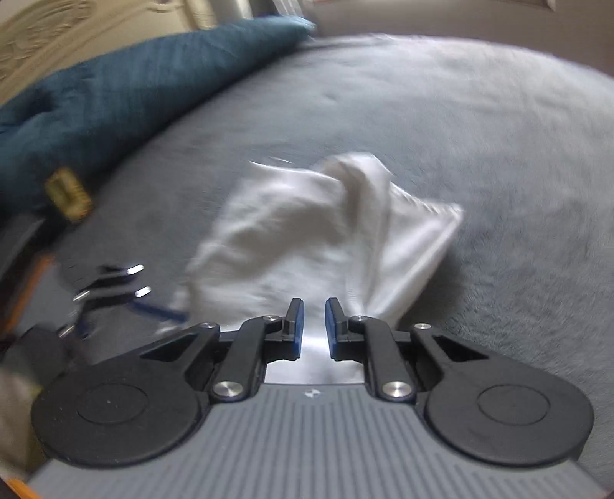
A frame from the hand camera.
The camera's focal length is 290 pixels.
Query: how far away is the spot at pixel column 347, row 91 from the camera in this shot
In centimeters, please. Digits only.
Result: 50.9
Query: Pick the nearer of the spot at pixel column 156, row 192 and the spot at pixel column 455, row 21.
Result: spot at pixel column 156, row 192
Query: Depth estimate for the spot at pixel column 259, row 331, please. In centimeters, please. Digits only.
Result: 8.9
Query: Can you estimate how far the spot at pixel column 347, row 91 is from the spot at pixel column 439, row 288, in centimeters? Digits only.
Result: 44.8
